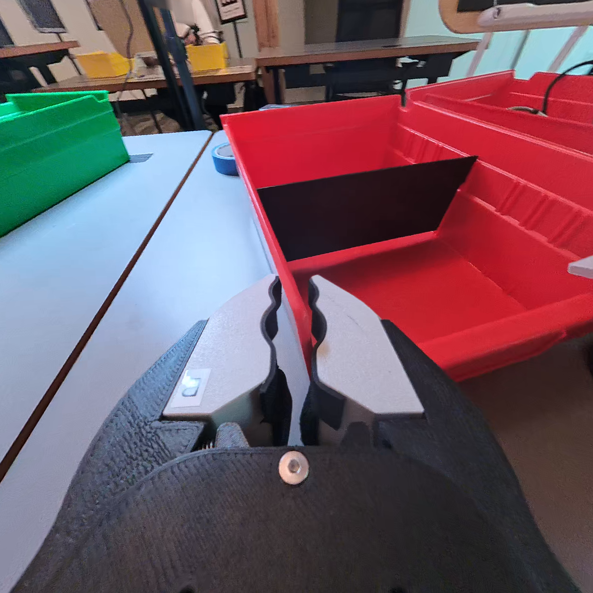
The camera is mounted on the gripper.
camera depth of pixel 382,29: 178.2 centimeters
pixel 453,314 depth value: 19.8 centimeters
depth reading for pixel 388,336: 8.7 centimeters
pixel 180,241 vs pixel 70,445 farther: pixel 180,241
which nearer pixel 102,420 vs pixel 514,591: pixel 514,591
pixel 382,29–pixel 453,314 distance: 254.1 centimeters
